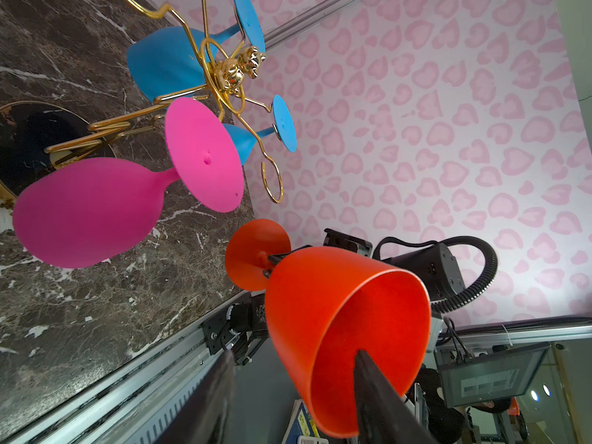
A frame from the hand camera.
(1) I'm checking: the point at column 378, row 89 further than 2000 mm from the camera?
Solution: no
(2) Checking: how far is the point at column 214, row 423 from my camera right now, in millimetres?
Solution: about 66 mm
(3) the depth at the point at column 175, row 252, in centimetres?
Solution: about 51.3 cm
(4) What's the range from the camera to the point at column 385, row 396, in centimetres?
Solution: about 7.1 cm
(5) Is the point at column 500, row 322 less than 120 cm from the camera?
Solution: yes
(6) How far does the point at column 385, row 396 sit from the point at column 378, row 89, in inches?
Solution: about 34.1 in
